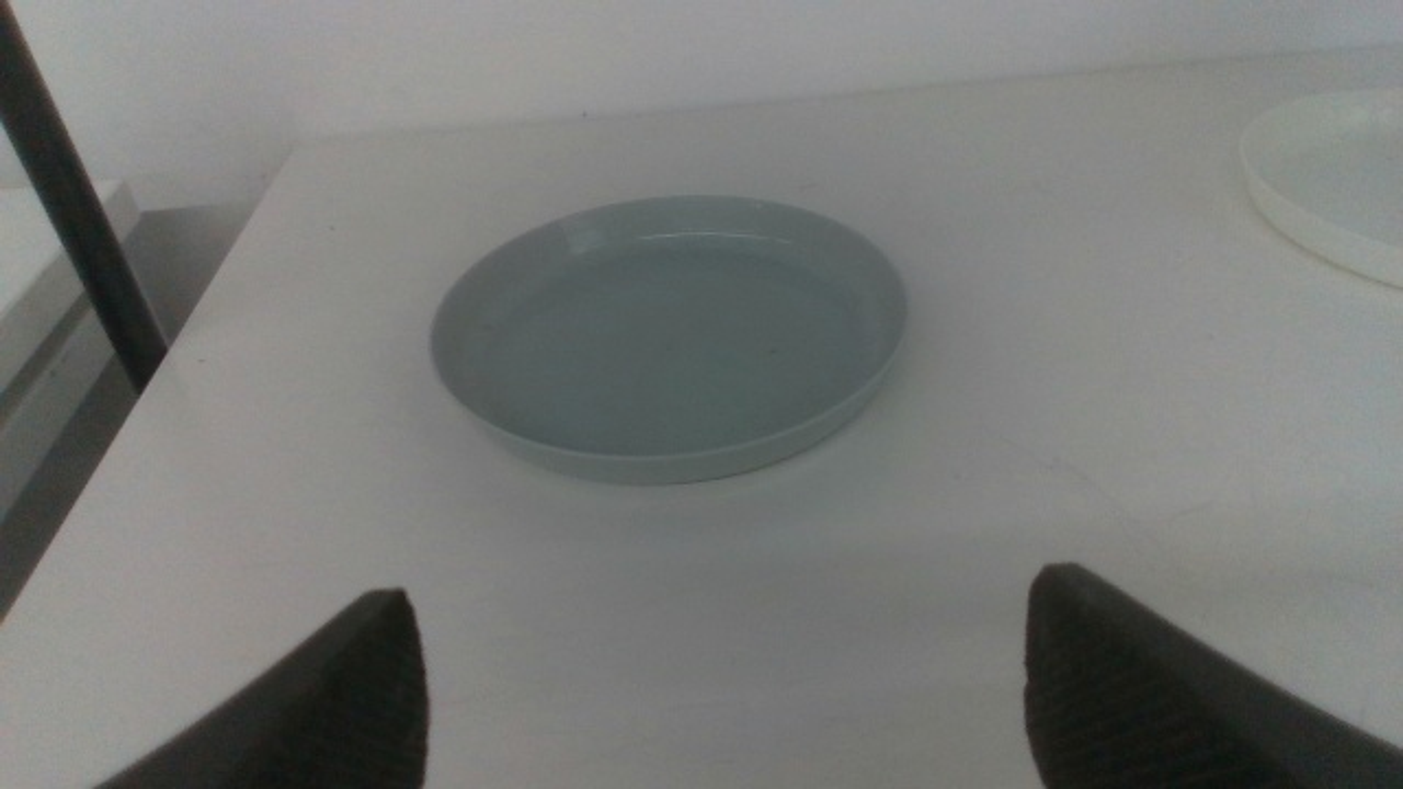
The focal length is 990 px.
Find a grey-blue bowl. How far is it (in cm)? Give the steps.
Pixel: (669, 336)
Edge pixels: (432, 340), (899, 340)
Span in the image = 899 − 432 = 467 px
True span ≈ 18.2 cm
Distance from the camera = focal length × true span ÷ span in the image = 990 × 18.2 ÷ 467 = 38.6 cm
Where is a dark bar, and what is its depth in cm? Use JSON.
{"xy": [36, 130], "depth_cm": 36.7}
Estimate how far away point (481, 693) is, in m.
0.270
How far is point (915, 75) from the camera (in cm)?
59.2
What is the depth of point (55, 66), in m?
0.571
